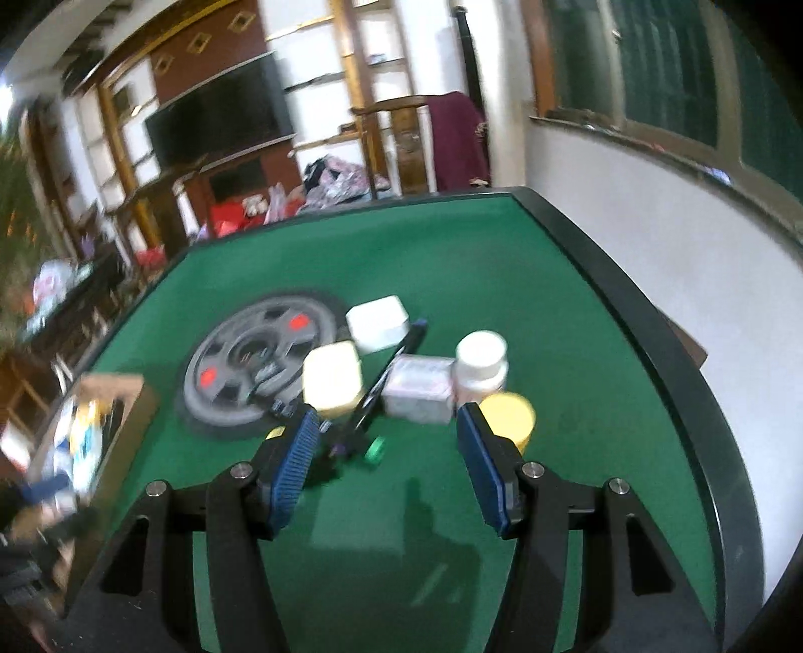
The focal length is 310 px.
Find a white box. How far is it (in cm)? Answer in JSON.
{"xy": [379, 324], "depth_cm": 29.3}
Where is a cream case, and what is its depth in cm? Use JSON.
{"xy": [332, 377], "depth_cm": 25.5}
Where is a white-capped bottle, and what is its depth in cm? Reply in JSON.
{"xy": [480, 364], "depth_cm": 18.9}
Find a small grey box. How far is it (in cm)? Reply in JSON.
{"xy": [419, 390], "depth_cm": 21.2}
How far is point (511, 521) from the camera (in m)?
0.061
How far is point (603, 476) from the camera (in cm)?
15.9
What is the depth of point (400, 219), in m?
0.548
